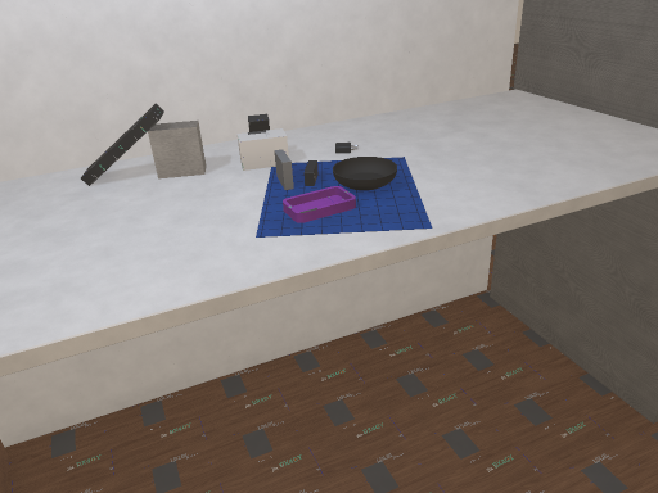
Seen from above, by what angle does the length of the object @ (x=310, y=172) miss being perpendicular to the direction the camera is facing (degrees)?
84
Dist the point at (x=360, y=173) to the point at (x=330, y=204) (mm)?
165
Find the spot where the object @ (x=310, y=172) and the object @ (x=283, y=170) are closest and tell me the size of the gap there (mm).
23
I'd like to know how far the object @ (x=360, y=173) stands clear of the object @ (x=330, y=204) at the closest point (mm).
8
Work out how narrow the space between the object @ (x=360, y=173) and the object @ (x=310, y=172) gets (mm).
35
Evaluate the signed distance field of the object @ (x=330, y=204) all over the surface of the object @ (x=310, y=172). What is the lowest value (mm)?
57
